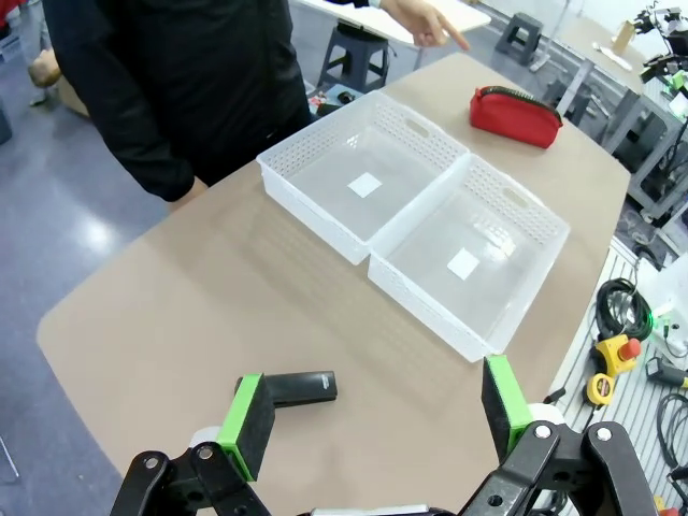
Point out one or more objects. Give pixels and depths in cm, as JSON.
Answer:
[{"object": "stapler", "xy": [301, 387], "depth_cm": 42.0}]

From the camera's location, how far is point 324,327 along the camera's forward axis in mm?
505

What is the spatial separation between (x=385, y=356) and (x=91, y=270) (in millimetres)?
1519

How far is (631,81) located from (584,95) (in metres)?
0.42

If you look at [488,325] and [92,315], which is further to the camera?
[488,325]

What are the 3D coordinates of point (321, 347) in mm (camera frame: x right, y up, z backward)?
(-29, -106, -490)

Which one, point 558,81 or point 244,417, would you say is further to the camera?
point 558,81

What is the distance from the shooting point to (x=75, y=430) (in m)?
1.14

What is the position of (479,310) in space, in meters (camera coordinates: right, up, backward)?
(0.199, -0.068, -0.552)

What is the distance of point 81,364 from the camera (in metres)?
0.42

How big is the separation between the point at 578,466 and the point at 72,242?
1.97 m

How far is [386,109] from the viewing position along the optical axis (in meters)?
0.68

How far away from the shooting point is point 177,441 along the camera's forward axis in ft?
1.32

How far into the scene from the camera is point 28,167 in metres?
1.70

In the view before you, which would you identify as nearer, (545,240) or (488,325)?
(488,325)

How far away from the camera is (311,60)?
91.22 inches

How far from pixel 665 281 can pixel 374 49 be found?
1.53 meters

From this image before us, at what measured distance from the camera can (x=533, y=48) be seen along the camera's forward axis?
2919mm
